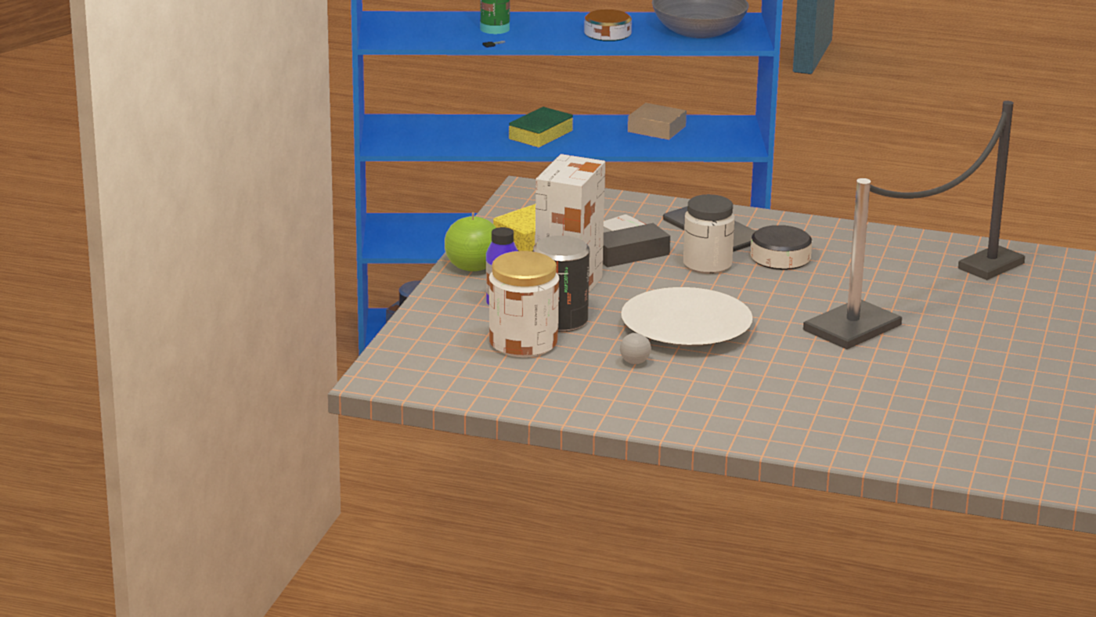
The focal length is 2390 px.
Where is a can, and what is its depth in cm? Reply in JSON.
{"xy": [780, 247], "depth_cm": 332.3}
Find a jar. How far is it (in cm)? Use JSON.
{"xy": [708, 234], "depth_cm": 329.1}
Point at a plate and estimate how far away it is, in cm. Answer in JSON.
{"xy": [686, 315], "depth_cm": 319.2}
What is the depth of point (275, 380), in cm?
362.6
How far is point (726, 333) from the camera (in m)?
3.137
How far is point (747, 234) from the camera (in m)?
3.427
